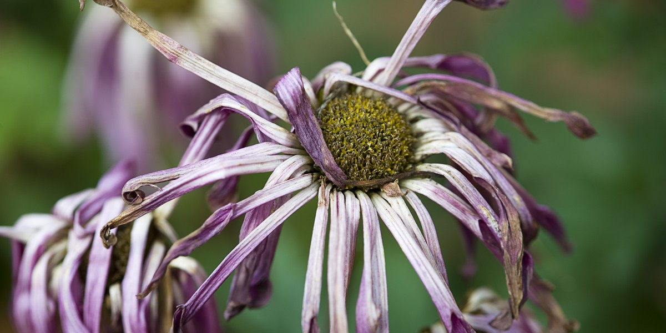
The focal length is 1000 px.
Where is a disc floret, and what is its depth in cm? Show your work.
Pixel: (367, 136)
Endpoints: (323, 104), (409, 170)
Span in pixels = √((409 - 323)² + (170 - 104)²) = 108 px
True span ≈ 1.7 cm
Distance = focal length × true span / span in pixels = 1000 × 1.7 / 108 = 15.7 cm
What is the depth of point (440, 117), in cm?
16.2
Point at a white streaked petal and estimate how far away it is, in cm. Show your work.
Pixel: (240, 256)
Endpoints: (173, 329), (315, 182)
Span in pixels = √((315 - 173)² + (329 - 182)²) = 204 px
True span ≈ 2.9 cm
Distance = focal length × true span / span in pixels = 1000 × 2.9 / 204 = 14.2 cm
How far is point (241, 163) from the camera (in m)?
0.144
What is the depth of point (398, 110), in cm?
16.5
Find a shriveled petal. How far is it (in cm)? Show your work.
Pixel: (498, 100)
Endpoints: (400, 80), (596, 132)
Span in pixels = √((596 - 400)² + (132 - 80)²) = 203 px
True span ≈ 3.3 cm
Distance = focal length × true span / span in pixels = 1000 × 3.3 / 203 = 16.3 cm
